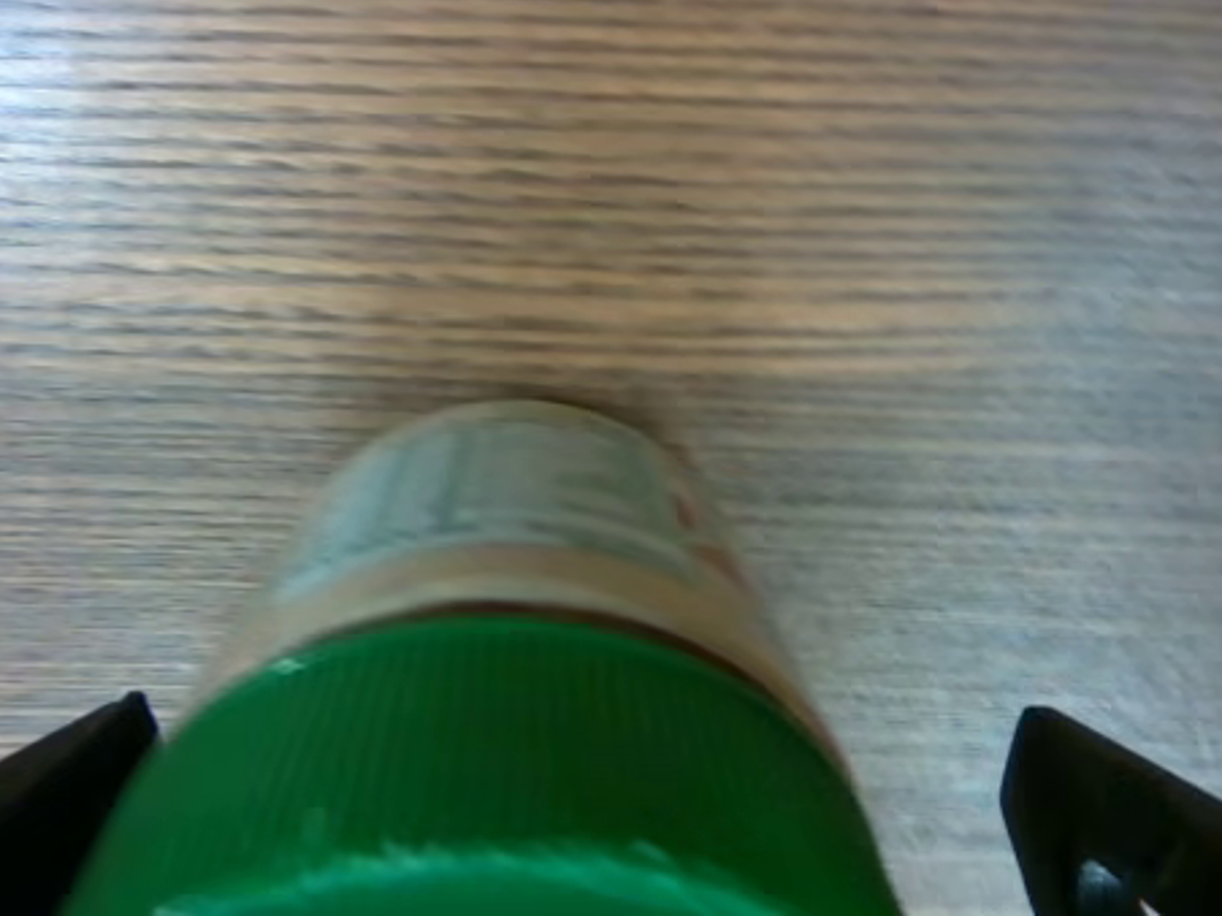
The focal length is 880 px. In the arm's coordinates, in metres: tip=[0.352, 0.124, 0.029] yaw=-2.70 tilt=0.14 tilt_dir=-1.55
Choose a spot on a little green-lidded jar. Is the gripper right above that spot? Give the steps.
Little green-lidded jar: at (510, 551)
Where the gripper would land: (566, 577)
Offset right in the picture ≈ -0.007 m
Offset up in the picture ≈ 0.028 m
Picture right, in the arm's axes = (cos(yaw), sin(yaw)) = (cos(-2.70), sin(-2.70)) = (-0.904, -0.427)
Picture up, in the arm's axes = (-sin(yaw), cos(yaw)) = (0.427, -0.904)
Move = offset right · picture right + offset up · picture up = -0.007 · (-0.904, -0.427) + 0.028 · (0.427, -0.904) = (0.018, -0.022) m
Target = tip + move = (0.352, 0.124) + (0.018, -0.022) = (0.370, 0.102) m
Length of the move = √(0.018² + (-0.022)²) = 0.028 m
Lined up (within 0.02 m)? 0.028 ≥ 0.02, so no
